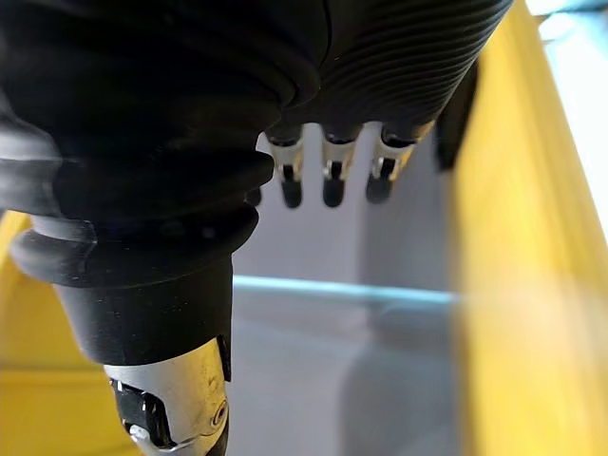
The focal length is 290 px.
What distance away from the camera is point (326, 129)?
12.7 centimetres

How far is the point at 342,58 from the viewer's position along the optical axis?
0.076 meters

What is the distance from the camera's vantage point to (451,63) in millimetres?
83

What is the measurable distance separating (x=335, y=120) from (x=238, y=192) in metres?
0.057

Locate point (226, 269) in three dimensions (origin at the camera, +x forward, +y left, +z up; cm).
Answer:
(8.4, 2.0, -0.8)

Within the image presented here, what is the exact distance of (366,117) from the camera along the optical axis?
10.4 centimetres

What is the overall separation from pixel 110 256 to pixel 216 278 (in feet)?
0.087

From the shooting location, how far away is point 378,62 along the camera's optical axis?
0.259ft

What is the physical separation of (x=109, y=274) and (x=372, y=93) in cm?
8.8

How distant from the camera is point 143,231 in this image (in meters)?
0.062

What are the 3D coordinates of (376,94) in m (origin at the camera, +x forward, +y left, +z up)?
(0.092, -0.025, 0.046)

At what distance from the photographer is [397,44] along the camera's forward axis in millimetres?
73

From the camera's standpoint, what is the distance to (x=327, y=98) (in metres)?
0.093

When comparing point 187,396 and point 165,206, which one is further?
point 187,396

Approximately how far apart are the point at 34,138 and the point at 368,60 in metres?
0.076

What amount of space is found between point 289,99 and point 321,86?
0.072ft

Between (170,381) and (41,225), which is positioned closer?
(41,225)

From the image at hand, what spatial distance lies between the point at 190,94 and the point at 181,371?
7.5cm

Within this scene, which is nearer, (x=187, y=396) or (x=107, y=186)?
(x=107, y=186)

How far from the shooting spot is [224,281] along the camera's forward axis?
84mm

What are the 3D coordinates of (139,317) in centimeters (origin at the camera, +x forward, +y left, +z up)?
(7.4, 4.0, -2.0)
